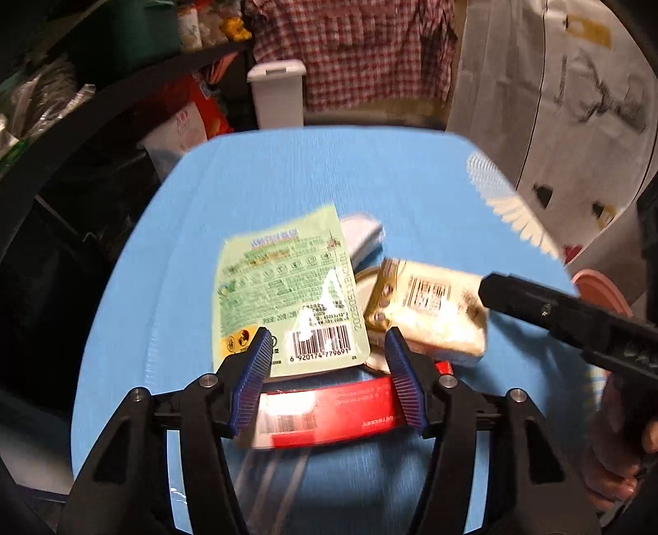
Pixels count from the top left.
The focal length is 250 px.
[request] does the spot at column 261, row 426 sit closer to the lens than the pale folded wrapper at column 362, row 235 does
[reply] Yes.
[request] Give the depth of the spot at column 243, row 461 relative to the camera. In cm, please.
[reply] 11 cm.
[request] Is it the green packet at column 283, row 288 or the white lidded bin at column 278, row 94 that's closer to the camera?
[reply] The green packet.
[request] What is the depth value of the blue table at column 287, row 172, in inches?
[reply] 10 in.
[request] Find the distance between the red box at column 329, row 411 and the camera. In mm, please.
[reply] 96 mm.
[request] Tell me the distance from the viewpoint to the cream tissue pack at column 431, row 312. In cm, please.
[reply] 13 cm.
